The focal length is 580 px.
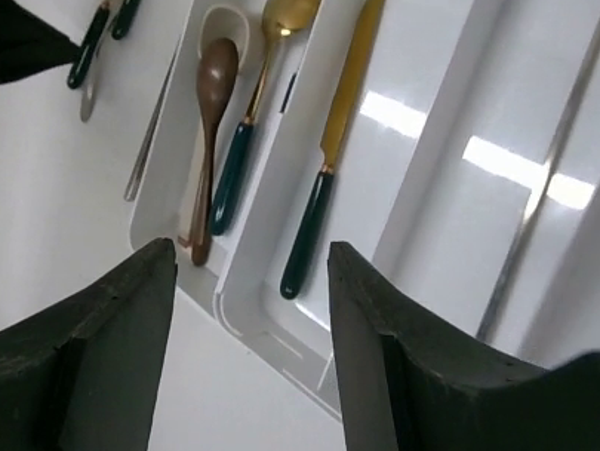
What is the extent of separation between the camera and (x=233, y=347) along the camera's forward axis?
16.11 inches

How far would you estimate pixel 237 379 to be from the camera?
40.7cm

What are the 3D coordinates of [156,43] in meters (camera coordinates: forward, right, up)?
(0.452, -0.116, 0.146)

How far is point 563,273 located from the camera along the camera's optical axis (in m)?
0.27

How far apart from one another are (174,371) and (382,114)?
0.26m

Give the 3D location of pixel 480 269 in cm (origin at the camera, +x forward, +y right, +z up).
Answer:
(29.7, 9.0, -2.1)

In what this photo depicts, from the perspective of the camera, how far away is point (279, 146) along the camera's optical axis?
13.07 inches

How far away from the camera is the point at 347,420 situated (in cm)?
11.6

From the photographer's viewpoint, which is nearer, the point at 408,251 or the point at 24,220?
the point at 408,251

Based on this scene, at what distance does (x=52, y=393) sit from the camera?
0.07m

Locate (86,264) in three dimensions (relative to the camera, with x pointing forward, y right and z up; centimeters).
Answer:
(51.9, -19.2, -3.5)

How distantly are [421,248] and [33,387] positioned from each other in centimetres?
27.0

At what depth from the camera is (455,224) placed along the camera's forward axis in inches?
11.97

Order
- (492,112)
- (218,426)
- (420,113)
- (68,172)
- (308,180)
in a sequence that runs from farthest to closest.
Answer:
(68,172) → (218,426) → (308,180) → (420,113) → (492,112)

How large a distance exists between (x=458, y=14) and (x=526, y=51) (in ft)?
0.14

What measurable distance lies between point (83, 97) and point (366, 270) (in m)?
0.47

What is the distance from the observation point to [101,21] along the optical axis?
1.596 ft

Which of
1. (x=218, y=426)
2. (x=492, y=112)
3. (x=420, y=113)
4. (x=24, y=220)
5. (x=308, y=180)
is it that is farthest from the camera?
(x=24, y=220)

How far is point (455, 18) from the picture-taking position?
0.981 feet

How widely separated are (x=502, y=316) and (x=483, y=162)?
0.08 metres

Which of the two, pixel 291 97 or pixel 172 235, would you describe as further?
pixel 172 235

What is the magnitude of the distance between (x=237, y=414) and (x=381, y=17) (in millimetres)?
276

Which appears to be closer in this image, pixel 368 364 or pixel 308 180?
pixel 368 364
